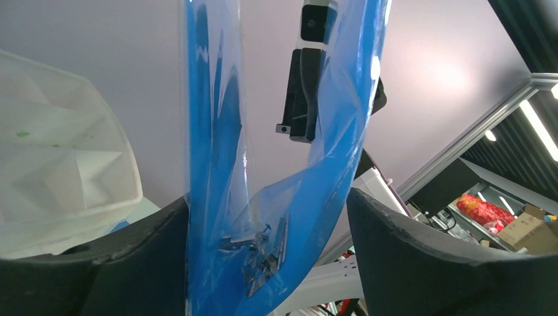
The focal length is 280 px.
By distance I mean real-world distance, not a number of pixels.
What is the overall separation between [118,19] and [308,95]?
573 millimetres

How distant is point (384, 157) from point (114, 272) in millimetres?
801

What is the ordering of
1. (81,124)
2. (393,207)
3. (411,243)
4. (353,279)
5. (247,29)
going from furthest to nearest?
(247,29) > (353,279) > (393,207) > (81,124) > (411,243)

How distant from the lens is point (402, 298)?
0.082 metres

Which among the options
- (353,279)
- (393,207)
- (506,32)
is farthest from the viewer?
(506,32)

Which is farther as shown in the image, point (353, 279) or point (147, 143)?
point (147, 143)

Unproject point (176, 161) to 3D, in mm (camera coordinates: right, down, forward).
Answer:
(-274, 7, 742)

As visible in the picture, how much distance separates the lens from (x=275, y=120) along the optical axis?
73.2 centimetres

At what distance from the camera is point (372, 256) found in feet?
0.353

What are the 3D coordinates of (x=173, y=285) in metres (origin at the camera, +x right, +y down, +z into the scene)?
(-0.038, 0.045, 0.099)

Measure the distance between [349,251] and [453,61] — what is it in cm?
58.4

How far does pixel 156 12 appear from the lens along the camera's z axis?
0.627 metres

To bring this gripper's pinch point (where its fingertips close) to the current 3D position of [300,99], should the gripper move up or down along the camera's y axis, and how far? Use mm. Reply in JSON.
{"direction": "up", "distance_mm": 82}

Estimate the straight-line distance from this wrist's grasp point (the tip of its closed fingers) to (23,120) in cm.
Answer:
26.4

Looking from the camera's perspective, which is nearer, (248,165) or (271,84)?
(271,84)

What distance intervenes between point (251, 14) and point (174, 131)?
0.341 m

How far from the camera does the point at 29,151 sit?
23.0 cm

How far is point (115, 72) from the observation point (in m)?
0.656

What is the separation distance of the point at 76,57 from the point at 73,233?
55.6cm

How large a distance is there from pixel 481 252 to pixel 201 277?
0.328ft

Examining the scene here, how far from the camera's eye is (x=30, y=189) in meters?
0.248

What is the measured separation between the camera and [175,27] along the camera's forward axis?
2.106 ft

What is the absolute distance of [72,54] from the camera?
0.633 m

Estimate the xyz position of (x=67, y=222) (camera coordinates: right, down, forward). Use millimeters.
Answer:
(-180, 53, 237)

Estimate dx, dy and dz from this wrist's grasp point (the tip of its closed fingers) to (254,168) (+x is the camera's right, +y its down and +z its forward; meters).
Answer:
(-0.068, 0.007, 0.622)

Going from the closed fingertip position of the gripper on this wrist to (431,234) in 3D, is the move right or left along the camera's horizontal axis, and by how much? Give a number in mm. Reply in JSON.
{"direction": "right", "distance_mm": 46}

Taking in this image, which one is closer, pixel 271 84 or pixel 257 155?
pixel 271 84
